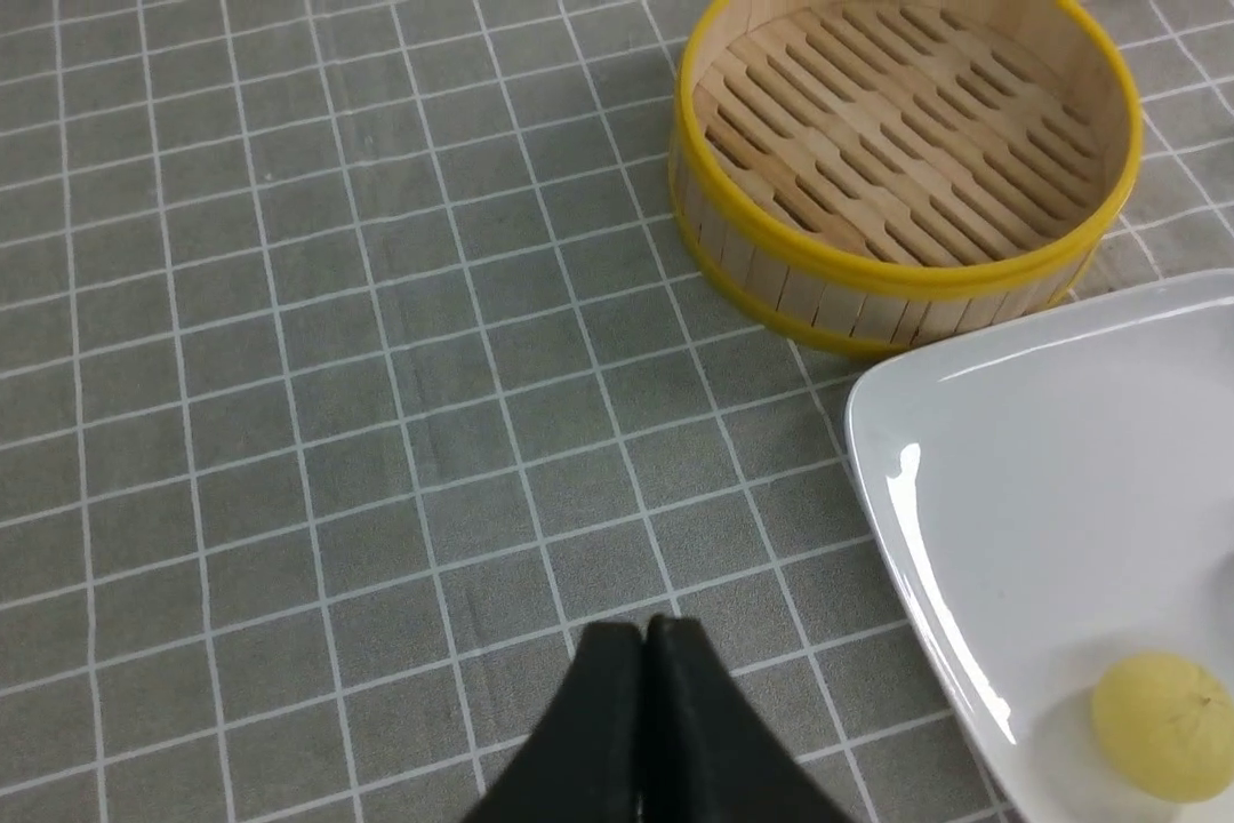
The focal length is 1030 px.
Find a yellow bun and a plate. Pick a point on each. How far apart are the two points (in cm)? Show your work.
Yellow bun: at (1163, 710), depth ≈ 37.6 cm
Plate: at (1087, 444), depth ≈ 47.2 cm
Gap in the image plane ≈ 9.6 cm
Depth gap = 47.2 - 37.6 = 9.6 cm
Distance = √(gap in the image plane² + depth gap²) = √(9.6² + 9.6²) = 13.6 cm
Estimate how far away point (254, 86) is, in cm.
60.2
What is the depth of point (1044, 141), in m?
0.53
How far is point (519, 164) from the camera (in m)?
0.57
